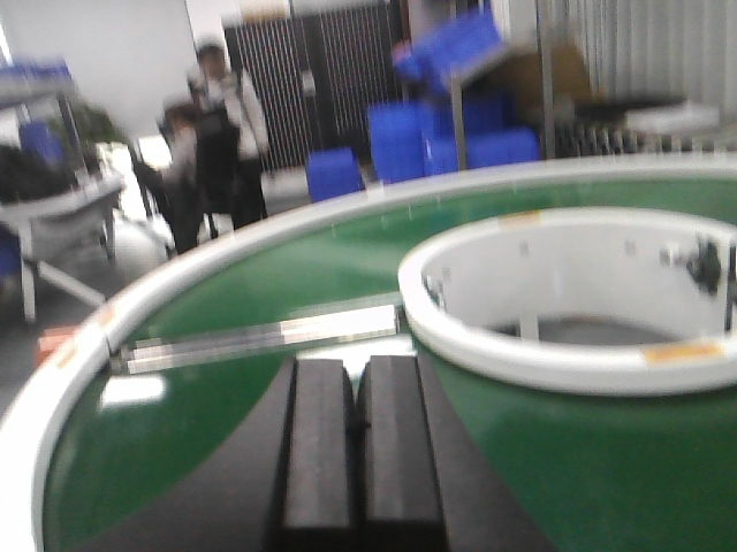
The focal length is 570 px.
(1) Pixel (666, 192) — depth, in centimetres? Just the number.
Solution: 139.5
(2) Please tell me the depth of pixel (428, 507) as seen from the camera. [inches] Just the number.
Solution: 3.1
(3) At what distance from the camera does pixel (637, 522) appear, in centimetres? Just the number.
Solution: 48.0
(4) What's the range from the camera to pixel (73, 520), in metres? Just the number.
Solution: 0.587
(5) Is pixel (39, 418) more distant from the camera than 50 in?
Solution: no
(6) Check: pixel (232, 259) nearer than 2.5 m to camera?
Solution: yes
